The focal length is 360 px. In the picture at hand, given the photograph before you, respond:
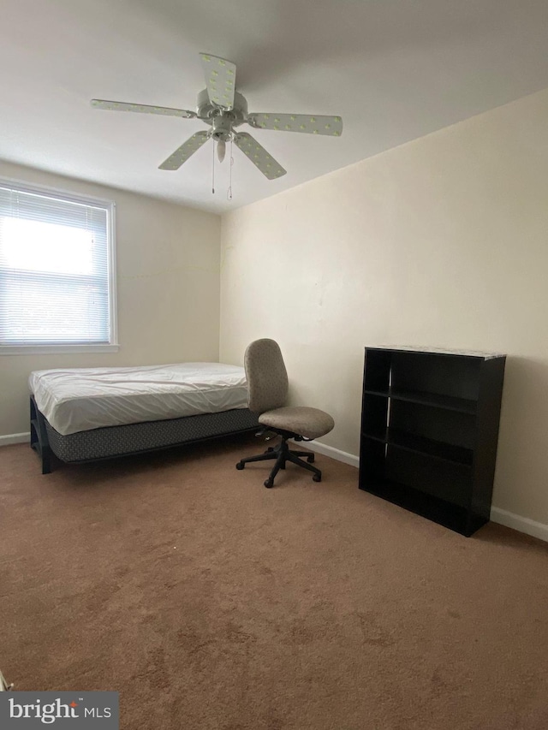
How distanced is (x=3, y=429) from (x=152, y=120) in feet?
9.44

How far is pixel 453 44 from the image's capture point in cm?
167

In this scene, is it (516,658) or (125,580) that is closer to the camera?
(516,658)

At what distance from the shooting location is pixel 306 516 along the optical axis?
2.21 m

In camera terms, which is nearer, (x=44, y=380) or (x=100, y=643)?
(x=100, y=643)

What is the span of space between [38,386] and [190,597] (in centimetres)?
217

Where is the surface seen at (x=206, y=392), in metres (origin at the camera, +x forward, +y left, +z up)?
(3.05, 0.57, -0.23)

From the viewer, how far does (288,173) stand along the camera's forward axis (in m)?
3.10

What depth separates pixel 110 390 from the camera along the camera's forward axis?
265 cm

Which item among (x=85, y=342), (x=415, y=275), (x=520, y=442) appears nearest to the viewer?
(x=520, y=442)

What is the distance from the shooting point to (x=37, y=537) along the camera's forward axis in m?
1.92

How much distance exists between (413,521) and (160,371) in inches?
103

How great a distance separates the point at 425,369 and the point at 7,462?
3.29m

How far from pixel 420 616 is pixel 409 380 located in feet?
4.96

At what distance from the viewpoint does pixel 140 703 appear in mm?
1089

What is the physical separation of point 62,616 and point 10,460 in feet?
6.56

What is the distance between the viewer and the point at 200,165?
299cm

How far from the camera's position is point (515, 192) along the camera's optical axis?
207cm

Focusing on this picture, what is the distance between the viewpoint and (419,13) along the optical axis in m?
1.51

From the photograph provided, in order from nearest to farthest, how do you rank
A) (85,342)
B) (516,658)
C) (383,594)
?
(516,658), (383,594), (85,342)

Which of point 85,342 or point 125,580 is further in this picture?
point 85,342

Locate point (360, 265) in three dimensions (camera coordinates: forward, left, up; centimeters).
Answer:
(291, -69, 80)

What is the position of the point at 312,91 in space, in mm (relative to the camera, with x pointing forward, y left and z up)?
(2027, -219, 1537)
